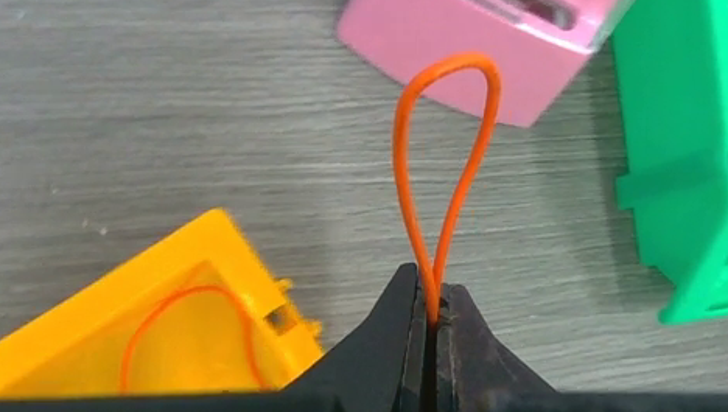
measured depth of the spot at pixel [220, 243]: 0.181 m
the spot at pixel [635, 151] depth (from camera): 0.283 m
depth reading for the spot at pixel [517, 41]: 0.229 m
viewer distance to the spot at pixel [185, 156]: 0.261 m
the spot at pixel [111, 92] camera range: 0.260 m
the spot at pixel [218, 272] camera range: 0.180 m
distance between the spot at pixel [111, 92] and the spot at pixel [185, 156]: 0.035 m
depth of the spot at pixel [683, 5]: 0.237 m
